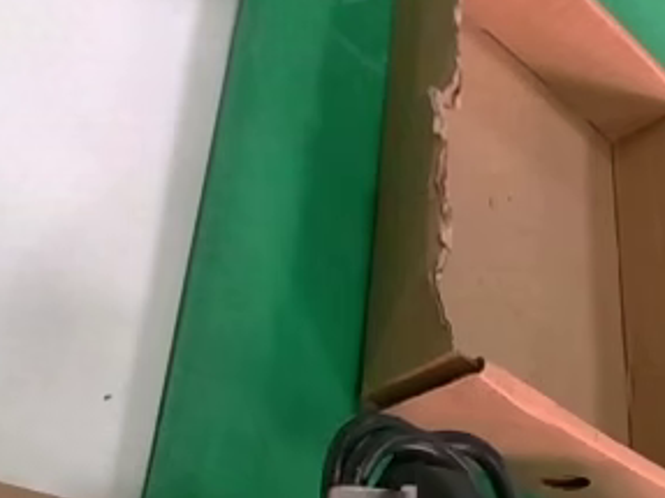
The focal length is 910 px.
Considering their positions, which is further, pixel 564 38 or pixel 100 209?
pixel 564 38

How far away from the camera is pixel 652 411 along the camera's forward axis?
0.41 meters

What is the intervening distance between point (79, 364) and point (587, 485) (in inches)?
7.58

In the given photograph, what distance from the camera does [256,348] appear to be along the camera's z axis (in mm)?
288

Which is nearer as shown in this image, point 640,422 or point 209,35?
point 209,35

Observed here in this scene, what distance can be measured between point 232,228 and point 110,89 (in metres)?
0.06

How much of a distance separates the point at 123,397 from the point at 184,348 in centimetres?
2.5

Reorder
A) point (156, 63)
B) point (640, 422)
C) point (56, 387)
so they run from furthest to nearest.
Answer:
point (640, 422), point (156, 63), point (56, 387)

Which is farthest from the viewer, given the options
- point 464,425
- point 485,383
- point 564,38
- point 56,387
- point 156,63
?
point 564,38

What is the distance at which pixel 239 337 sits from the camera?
286mm

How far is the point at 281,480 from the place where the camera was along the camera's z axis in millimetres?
274

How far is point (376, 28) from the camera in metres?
0.41

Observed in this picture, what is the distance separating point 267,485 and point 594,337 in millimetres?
219

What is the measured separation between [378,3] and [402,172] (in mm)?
109

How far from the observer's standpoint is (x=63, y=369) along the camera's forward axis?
25.3cm

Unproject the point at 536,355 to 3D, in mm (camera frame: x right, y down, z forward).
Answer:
(90, 47, 392)

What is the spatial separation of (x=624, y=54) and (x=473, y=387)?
266 mm

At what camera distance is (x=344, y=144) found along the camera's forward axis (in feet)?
1.18

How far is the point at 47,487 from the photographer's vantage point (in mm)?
235

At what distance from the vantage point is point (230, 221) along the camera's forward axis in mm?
306

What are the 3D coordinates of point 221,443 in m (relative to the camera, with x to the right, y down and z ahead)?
(-0.032, 0.057, 0.265)

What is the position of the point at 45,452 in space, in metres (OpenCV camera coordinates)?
(-0.075, 0.054, 0.239)

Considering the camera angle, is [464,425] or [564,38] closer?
[464,425]
